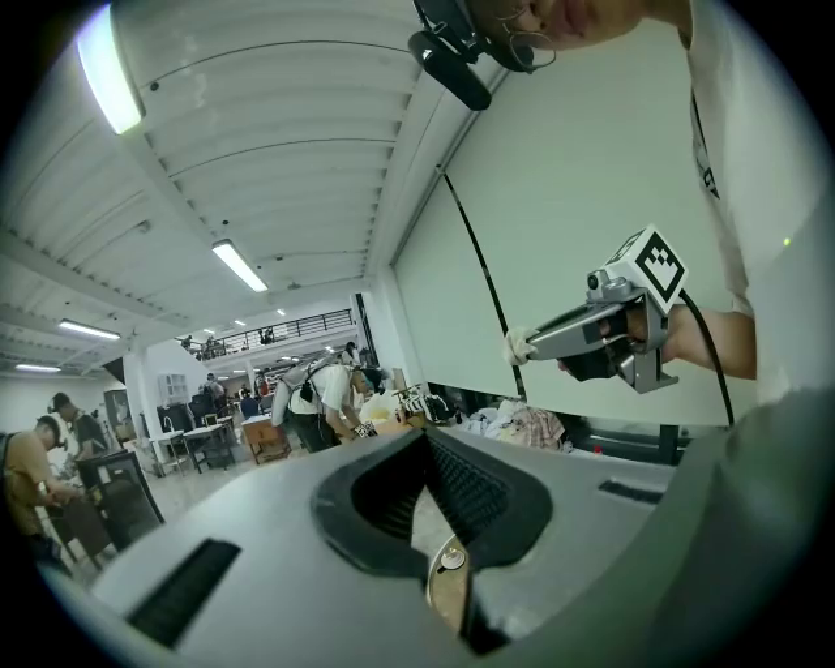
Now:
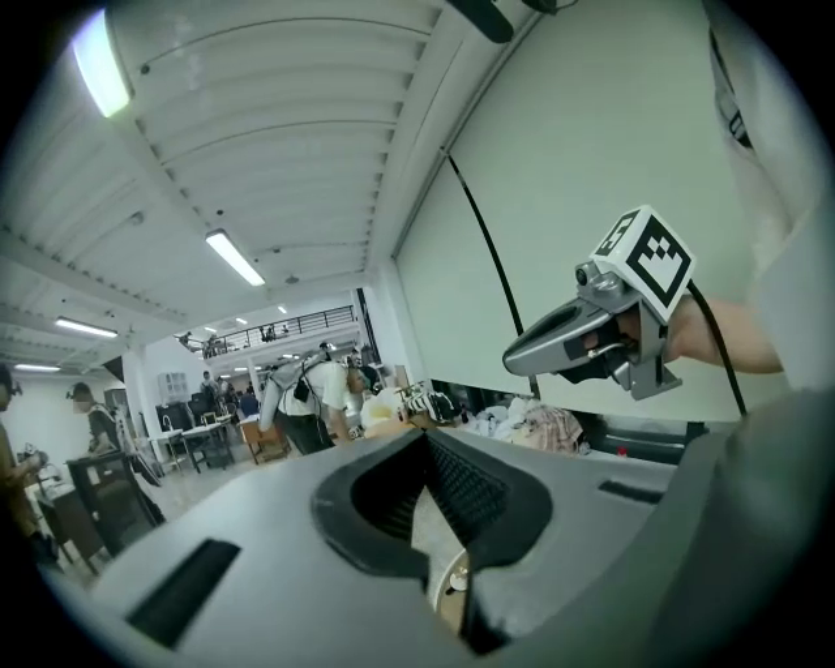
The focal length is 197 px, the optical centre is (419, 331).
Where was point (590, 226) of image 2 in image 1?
[570, 246]
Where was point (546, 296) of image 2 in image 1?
[533, 309]
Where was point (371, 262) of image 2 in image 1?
[370, 269]
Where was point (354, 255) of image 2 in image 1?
[353, 262]
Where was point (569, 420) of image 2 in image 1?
[552, 421]
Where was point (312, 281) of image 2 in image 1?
[313, 286]
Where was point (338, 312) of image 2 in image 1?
[337, 315]
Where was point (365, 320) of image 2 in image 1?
[364, 324]
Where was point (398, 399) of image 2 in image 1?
[396, 401]
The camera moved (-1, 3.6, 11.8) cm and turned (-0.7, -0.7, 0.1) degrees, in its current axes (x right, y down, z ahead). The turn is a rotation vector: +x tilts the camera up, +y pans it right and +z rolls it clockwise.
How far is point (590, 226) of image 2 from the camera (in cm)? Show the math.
In image 1: (570, 246)
Lens distortion: too large to triangulate
Depth ≈ 63.0 cm
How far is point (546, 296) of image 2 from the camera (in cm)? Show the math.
In image 1: (533, 309)
Lens distortion: too large to triangulate
Depth ≈ 94.2 cm
